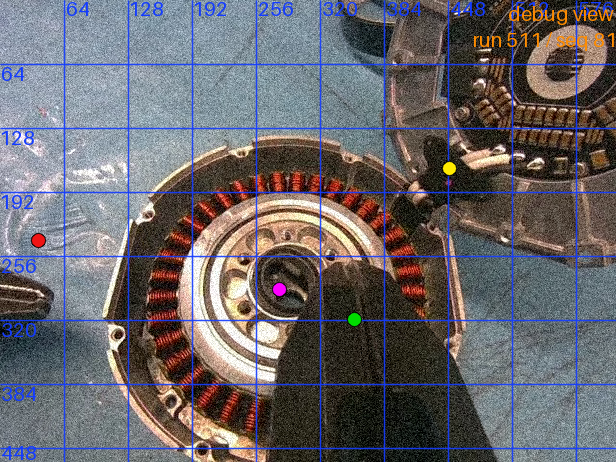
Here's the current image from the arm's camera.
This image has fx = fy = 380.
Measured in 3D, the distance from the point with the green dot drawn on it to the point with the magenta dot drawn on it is 0.044 m.
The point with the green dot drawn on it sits 0.070 m from the camera.
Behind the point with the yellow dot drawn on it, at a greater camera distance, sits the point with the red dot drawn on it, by 0.035 m.
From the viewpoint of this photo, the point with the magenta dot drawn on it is 0.111 m away.
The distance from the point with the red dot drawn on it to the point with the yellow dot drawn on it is 0.146 m.
